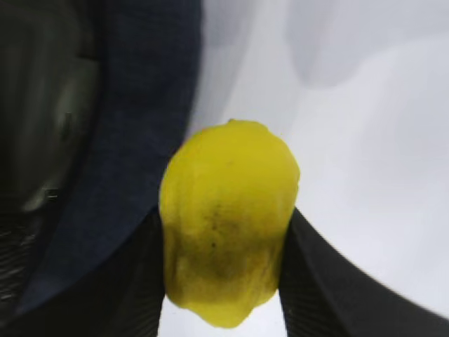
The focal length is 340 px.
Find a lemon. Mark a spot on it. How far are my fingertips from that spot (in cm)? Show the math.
Where the fingertips would meet: pixel (222, 228), depth ≈ 12.1 cm
Lemon: pixel (231, 179), depth ≈ 9.7 cm
Forward = object depth − fingertip depth = 9.7 − 12.1 = -2.4 cm
Right of the fingertips ≈ 0.3 cm
Down from the fingertips ≈ -1.9 cm
Total distance = √(forward² + right² + down²) = √((-2.4)² + 0.3² + (-1.9)²) = 3.1 cm
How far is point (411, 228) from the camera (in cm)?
20.5
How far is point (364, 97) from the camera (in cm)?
20.3
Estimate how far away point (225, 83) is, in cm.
23.3
